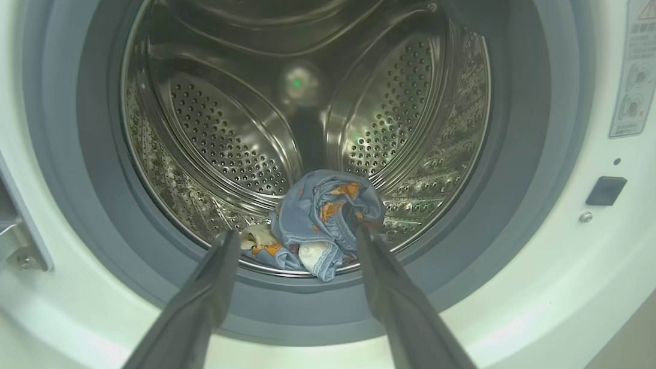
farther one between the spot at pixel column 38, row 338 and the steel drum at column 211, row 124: the steel drum at column 211, row 124
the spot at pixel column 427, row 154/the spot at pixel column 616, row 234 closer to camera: the spot at pixel column 616, row 234
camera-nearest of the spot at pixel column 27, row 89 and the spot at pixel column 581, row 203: the spot at pixel column 27, row 89
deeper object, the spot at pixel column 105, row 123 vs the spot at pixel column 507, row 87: the spot at pixel column 507, row 87
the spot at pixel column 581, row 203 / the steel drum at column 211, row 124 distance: 485 millimetres
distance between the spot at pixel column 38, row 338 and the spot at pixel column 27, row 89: 193 millimetres
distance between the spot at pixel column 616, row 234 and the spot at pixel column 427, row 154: 317 millimetres
